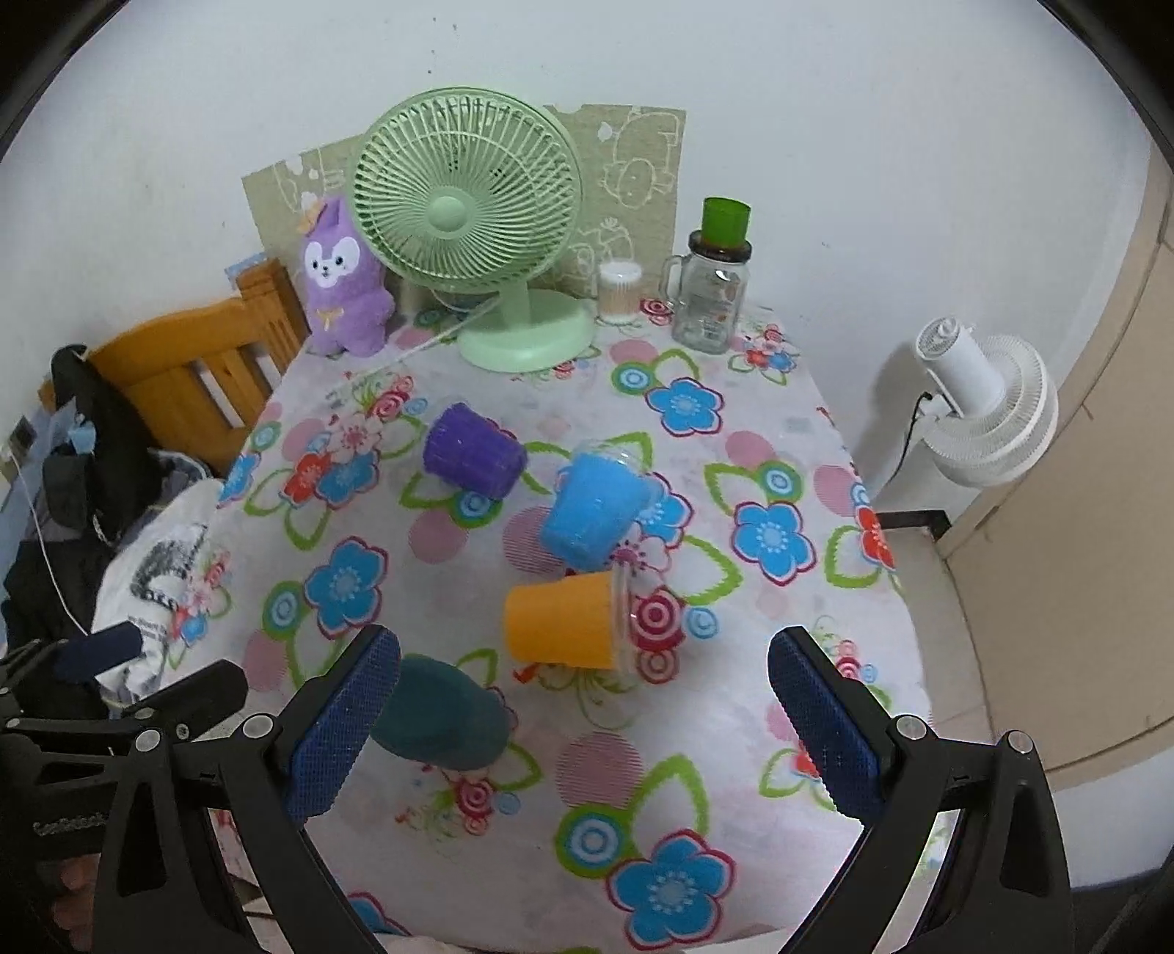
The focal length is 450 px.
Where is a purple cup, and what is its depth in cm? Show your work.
Pixel: (475, 449)
Endpoints: (455, 485), (493, 421)
Size in pixels = sqrt((493 - 455)^2 + (485 - 421)^2) = 74 px
Actual size: about 6.4 cm
Distance from the camera = focal length * actual size / size in pixels = 450 * 6.4 / 74 = 38.9 cm
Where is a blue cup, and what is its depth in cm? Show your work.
Pixel: (592, 510)
Endpoints: (559, 482), (626, 536)
Size in pixels = sqrt((626 - 559)^2 + (536 - 482)^2) = 86 px
Actual size: about 6.5 cm
Distance from the camera = focal length * actual size / size in pixels = 450 * 6.5 / 86 = 34.0 cm
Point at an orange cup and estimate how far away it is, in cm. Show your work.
Pixel: (563, 620)
Endpoints: (560, 579), (560, 665)
Size in pixels = 665 - 579 = 86 px
Actual size: about 5.8 cm
Distance from the camera = focal length * actual size / size in pixels = 450 * 5.8 / 86 = 30.3 cm
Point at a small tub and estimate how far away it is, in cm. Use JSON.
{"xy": [617, 292], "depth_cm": 52.7}
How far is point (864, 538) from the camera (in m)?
0.373
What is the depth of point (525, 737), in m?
0.285
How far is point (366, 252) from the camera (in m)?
0.458
